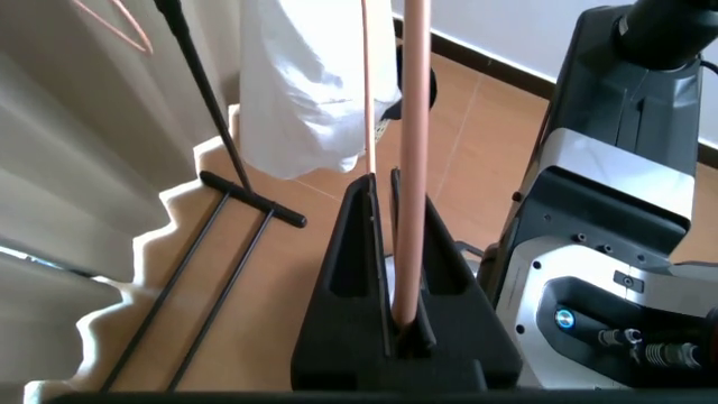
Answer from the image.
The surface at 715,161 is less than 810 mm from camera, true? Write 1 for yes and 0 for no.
0
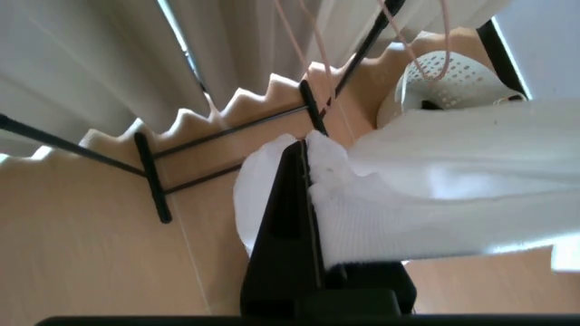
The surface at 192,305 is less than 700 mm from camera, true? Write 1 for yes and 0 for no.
0
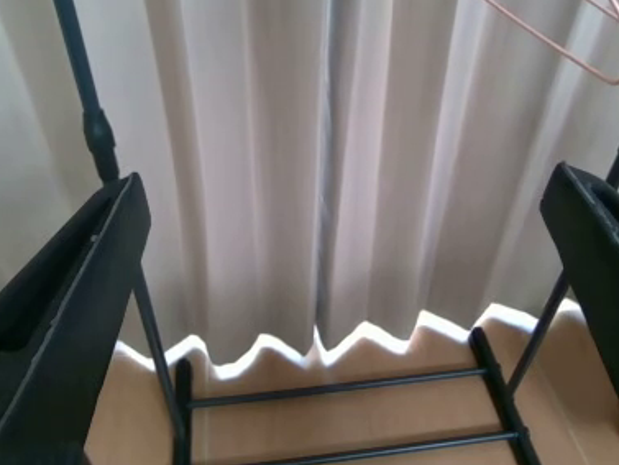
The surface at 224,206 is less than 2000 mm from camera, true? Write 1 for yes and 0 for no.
1
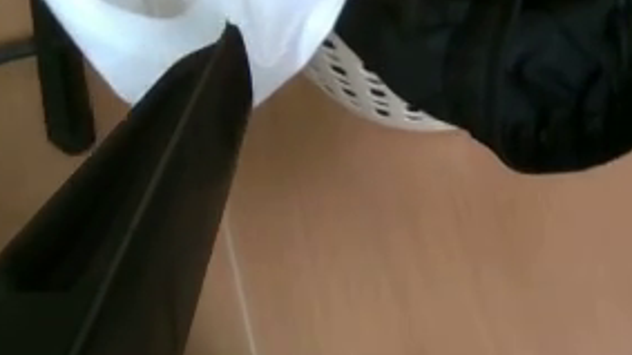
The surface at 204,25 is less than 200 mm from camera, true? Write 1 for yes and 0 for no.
0
